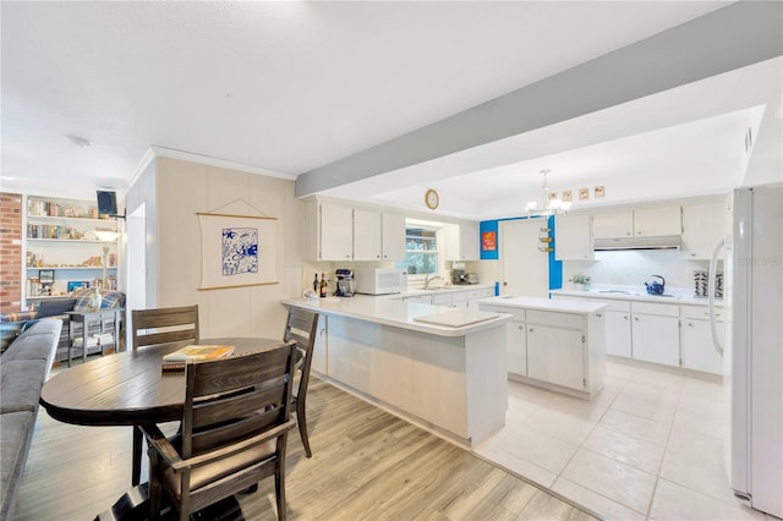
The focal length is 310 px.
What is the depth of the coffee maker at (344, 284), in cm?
418.0
